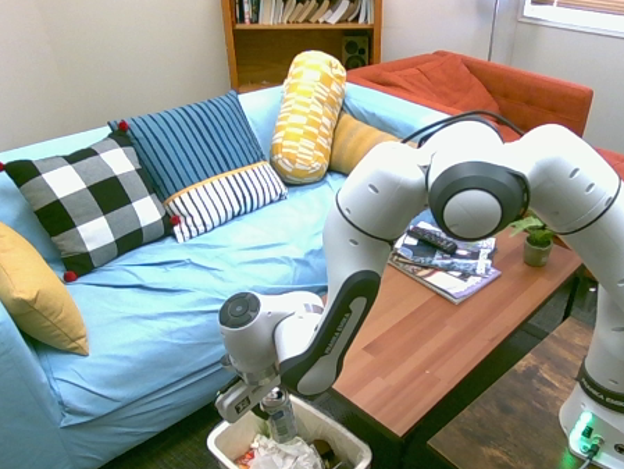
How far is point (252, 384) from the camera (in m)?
0.968
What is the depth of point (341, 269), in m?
0.793
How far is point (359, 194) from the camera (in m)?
0.758
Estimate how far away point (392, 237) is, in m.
0.793
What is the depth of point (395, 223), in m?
0.774
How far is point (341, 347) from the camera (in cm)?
84.7
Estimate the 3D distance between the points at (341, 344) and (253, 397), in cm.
26.9
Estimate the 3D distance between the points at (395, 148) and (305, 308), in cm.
31.6
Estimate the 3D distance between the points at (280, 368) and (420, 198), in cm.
41.4
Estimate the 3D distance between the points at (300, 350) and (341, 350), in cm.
6.3
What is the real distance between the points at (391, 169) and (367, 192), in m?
0.046
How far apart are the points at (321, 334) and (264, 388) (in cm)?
26.5
